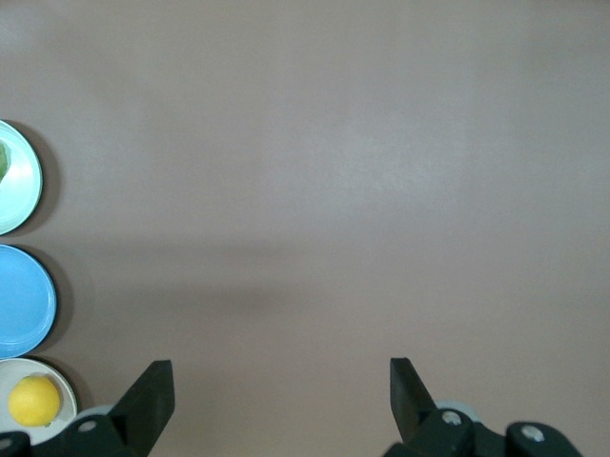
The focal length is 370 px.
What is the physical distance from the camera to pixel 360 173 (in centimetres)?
61.3

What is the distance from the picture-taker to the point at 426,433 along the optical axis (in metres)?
0.099

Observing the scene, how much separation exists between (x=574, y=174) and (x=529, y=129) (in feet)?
0.349

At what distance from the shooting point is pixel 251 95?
23.83 inches

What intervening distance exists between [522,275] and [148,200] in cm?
64.9

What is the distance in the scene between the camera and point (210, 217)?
625 mm

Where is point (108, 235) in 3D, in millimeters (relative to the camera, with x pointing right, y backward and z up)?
(-344, -632, -10)

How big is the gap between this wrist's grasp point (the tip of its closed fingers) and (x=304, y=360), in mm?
510

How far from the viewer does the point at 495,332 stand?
0.632 meters

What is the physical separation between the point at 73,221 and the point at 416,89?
621 millimetres

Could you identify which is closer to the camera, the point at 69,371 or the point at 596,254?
the point at 596,254

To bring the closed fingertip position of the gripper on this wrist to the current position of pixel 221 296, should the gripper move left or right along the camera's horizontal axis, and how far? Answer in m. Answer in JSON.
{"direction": "left", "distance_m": 0.137}

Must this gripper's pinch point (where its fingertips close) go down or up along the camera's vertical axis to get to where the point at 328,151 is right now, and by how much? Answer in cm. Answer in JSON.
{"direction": "up", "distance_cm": 18.9}

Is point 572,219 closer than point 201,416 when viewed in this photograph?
Yes

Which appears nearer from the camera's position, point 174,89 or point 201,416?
point 174,89

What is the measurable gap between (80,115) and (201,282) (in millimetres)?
347

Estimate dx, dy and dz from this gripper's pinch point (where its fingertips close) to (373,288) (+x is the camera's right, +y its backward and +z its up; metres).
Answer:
(0.123, -0.467, -0.041)

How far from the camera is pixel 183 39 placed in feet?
1.967

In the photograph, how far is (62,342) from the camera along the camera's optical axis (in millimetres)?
651

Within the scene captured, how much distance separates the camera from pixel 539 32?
23.06 inches

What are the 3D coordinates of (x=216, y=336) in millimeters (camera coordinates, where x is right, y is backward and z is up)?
(-158, -644, -187)

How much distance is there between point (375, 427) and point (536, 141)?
562 millimetres

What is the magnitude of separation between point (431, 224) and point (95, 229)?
57.3cm

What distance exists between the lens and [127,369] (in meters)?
0.654

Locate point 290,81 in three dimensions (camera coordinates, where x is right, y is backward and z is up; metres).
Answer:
(-0.028, -0.602, 0.243)
